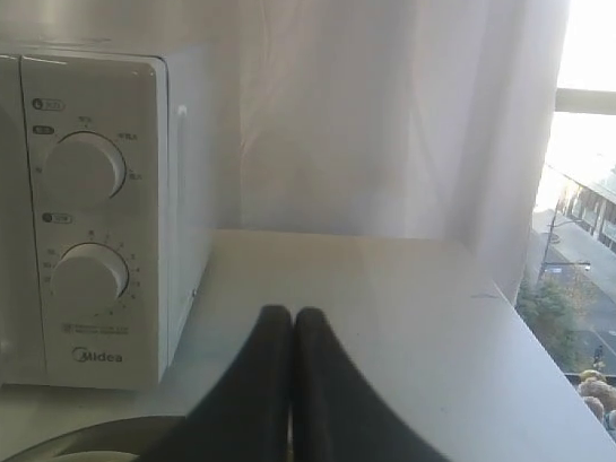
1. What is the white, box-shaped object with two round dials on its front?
A microwave oven
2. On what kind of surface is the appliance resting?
A pale, flat tabletop
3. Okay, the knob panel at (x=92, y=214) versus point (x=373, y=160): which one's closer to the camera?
The knob panel at (x=92, y=214)
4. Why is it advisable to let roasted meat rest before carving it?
Resting allows the juices to redistribute, so that the meat remains moist when it is carved.
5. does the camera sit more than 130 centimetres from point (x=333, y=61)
No
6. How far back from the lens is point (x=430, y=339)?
50.5 centimetres
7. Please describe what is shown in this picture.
A white Midea microwave stands at the left of a pale, flat surface with a sheer white curtain behind it, an outdoor view at the right and a dark, blurred shape in the foreground.
